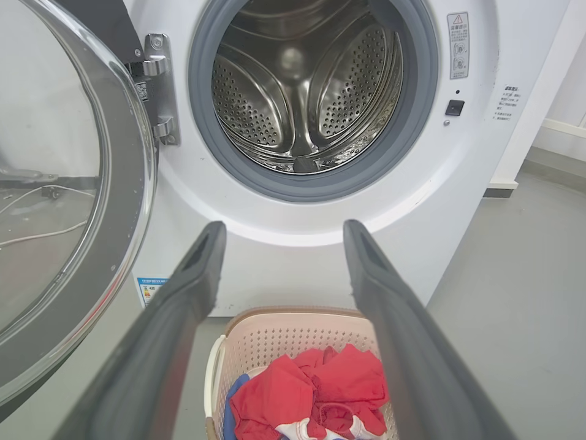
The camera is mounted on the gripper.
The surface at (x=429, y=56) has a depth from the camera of 39.2 centimeters.
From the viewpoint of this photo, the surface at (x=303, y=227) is 53.9 centimeters away.
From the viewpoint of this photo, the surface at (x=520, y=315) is 75.9 centimeters away.
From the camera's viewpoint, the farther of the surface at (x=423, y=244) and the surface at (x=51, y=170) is the surface at (x=423, y=244).
